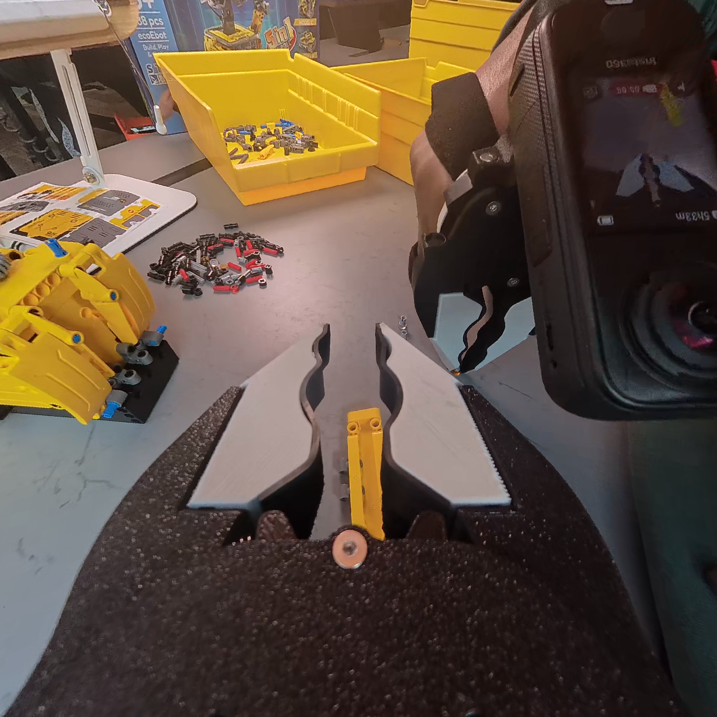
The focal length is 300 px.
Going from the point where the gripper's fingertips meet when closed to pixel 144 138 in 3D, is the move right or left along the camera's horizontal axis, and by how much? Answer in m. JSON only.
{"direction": "left", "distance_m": 0.361}

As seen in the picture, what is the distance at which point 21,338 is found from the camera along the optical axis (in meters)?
0.139

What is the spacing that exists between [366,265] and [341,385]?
0.157 meters

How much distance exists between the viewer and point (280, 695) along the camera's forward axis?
38 millimetres

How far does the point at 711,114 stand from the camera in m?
0.073

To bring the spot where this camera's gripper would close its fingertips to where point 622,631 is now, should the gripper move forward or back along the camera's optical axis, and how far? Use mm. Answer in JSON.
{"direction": "back", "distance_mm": 106}

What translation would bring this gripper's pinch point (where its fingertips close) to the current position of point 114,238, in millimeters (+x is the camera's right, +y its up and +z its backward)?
(-263, 115, -172)

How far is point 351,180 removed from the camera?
1.462ft

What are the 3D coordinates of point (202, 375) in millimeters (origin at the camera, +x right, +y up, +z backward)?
(-121, -13, -234)

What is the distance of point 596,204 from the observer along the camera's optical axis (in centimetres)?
7.2

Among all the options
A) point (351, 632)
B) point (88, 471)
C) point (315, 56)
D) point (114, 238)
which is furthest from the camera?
point (315, 56)

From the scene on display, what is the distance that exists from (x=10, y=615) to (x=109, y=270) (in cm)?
17.9

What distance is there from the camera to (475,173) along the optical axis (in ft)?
0.350

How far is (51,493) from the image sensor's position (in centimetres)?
17.8

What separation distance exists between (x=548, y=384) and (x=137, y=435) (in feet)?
0.778

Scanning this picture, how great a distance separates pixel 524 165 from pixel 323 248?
0.278 meters

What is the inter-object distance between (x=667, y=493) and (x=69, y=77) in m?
0.584

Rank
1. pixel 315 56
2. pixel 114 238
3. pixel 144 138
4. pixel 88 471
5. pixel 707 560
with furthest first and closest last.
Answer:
1. pixel 315 56
2. pixel 144 138
3. pixel 114 238
4. pixel 88 471
5. pixel 707 560

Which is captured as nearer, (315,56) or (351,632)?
(351,632)

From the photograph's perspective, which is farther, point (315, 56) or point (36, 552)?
point (315, 56)

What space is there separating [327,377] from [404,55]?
991mm

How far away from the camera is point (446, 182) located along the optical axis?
0.451 ft

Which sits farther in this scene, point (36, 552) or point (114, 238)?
point (114, 238)

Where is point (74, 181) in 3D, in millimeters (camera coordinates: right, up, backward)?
(-386, 241, -408)

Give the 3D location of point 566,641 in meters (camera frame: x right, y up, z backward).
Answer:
(0.029, -0.040, -0.042)

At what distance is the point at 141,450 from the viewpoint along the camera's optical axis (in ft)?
0.645

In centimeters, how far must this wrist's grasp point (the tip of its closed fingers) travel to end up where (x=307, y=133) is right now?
55.7
